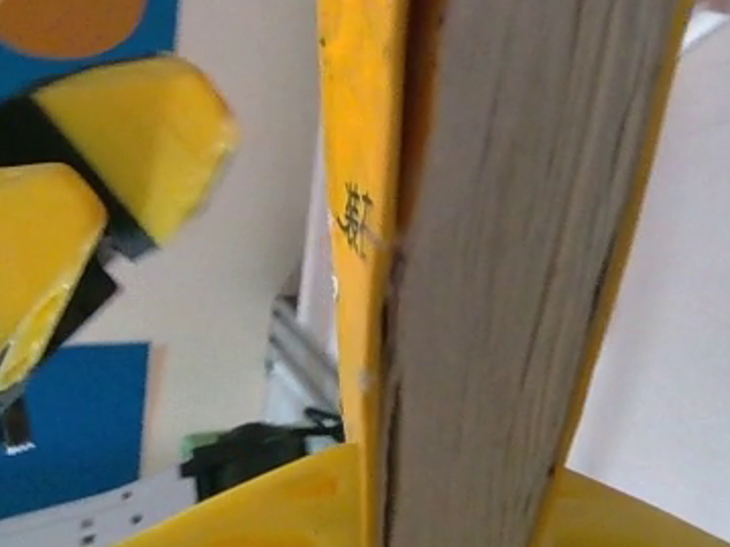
Report the point-to-point distance between the spot at (175,405) and the spot at (255,346). Report lengths in meters.
=> Approx. 0.099 metres.
Report the point-to-point distance between the spot at (674,129) and the spot at (704,399). Report lengths in meters.
=> Approx. 0.122 metres.
Report the point-to-point distance between the spot at (613,208) and the spot at (537,543). Report lengths in meters.
=> Approx. 0.031 metres.
